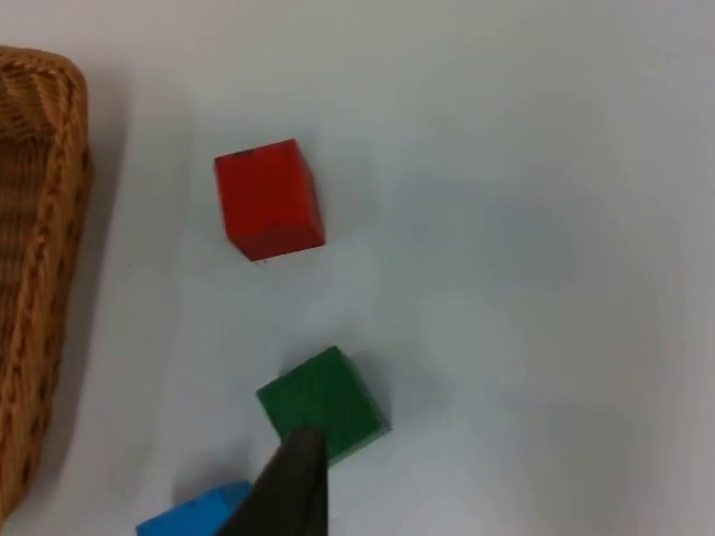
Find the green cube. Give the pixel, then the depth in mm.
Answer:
(325, 403), 345 mm

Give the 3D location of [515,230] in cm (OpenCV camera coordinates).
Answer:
(9.5, -3.4, 40.7)

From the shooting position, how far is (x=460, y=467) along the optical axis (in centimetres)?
37.7

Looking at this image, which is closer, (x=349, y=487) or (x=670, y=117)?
(x=349, y=487)

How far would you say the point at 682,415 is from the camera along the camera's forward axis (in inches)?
14.52

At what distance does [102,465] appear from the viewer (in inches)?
15.95

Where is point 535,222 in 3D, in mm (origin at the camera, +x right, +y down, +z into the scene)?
(107, -38, 406)

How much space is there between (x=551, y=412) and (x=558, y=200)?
0.126 meters

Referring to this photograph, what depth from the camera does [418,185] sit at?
42.2 centimetres

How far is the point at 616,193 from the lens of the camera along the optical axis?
0.404 m

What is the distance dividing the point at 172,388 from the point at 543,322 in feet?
0.729

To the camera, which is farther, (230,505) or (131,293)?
(131,293)

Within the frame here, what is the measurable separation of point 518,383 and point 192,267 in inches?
8.27

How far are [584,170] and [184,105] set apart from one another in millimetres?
261

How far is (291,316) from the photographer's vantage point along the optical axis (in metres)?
0.412

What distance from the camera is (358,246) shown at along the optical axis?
1.369ft

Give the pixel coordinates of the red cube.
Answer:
[269, 200]

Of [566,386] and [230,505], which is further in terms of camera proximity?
[566,386]

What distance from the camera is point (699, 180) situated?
400 mm
